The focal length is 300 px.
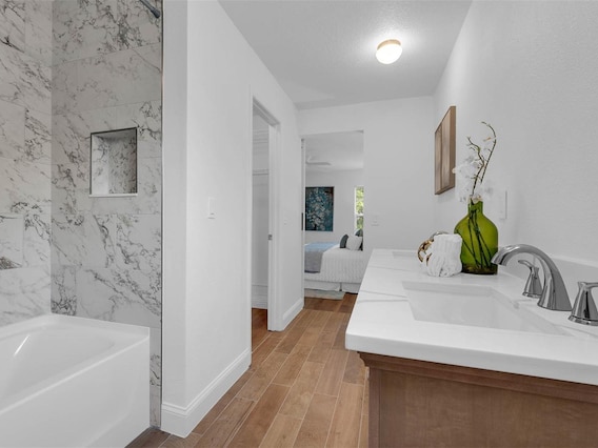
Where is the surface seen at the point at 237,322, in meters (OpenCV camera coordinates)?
(-0.43, 0.69, 2.06)

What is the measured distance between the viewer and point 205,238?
1664mm

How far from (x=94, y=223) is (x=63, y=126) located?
25.3 inches

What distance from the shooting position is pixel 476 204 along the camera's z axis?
1202 millimetres

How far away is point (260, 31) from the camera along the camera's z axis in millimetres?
2075

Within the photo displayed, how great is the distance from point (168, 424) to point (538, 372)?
5.57 feet

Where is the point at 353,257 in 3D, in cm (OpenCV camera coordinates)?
(79, 48, 430)

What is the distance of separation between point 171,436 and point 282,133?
2505 mm

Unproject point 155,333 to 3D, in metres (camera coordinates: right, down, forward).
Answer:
(-0.76, 0.58, 1.57)

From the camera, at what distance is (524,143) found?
110 centimetres

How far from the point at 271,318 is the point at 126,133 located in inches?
79.1

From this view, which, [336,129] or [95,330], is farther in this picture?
[336,129]

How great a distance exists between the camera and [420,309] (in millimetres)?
927

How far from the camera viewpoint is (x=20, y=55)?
170 centimetres

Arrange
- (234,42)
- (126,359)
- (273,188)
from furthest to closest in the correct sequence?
(273,188), (234,42), (126,359)

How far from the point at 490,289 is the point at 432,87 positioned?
103 inches

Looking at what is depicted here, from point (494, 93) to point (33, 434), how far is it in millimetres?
2344

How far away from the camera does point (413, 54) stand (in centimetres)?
233

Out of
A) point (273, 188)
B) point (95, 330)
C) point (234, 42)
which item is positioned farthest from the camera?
point (273, 188)

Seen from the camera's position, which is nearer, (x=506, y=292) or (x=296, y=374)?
(x=506, y=292)

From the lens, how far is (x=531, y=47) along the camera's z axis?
1.07 meters

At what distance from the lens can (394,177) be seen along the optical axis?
325cm

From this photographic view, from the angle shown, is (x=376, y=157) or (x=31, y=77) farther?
(x=376, y=157)
